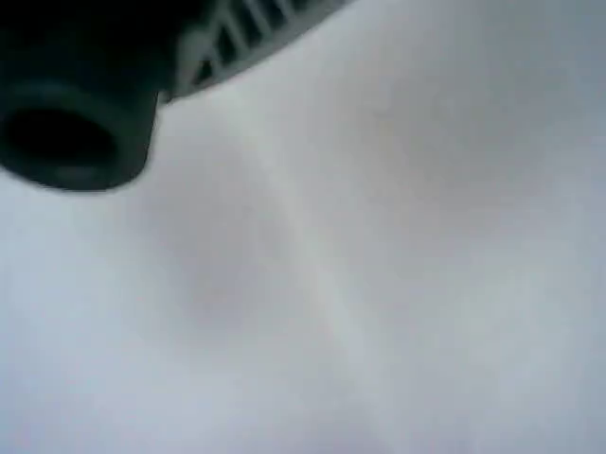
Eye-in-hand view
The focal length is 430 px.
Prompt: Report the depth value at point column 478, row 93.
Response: ~18.3 centimeters

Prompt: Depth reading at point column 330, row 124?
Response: ~19.2 centimeters

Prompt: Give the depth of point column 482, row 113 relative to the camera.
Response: ~18.4 centimeters

